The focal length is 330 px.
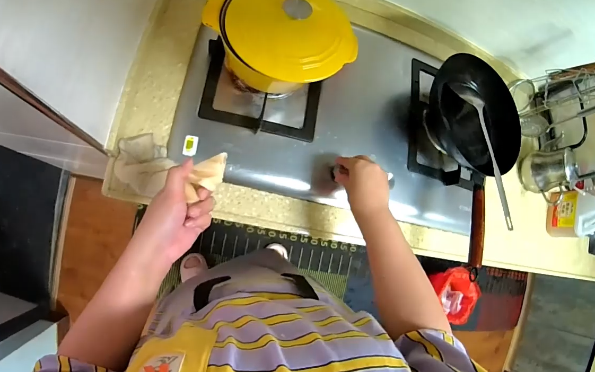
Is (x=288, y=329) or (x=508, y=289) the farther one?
(x=508, y=289)

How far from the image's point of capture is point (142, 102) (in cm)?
57.1

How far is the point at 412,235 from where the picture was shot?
0.700m

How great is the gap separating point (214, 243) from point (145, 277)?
1.074 meters

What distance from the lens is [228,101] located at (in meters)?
0.607

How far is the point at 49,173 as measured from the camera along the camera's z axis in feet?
3.992

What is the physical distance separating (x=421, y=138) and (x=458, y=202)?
17.9 centimetres

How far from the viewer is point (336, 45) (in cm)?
47.8

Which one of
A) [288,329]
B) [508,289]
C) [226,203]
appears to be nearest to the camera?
[288,329]

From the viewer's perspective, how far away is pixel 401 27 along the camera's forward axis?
73.0cm

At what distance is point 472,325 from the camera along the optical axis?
180.1 centimetres

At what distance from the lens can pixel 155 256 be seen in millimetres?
345

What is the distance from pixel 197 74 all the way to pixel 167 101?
0.268 feet

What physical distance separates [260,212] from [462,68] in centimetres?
56.4

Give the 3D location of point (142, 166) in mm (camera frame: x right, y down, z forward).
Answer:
(-274, -38, 537)

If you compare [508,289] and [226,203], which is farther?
[508,289]

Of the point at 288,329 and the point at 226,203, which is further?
the point at 226,203

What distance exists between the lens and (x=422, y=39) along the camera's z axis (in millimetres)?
747

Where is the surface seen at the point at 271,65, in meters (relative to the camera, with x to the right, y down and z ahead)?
(-0.033, -0.174, 0.450)

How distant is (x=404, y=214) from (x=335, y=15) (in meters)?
0.429

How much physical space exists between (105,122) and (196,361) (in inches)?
17.90

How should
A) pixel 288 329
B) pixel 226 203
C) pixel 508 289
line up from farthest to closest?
1. pixel 508 289
2. pixel 226 203
3. pixel 288 329

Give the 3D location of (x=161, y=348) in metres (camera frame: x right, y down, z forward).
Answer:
(-0.116, 0.145, 0.247)
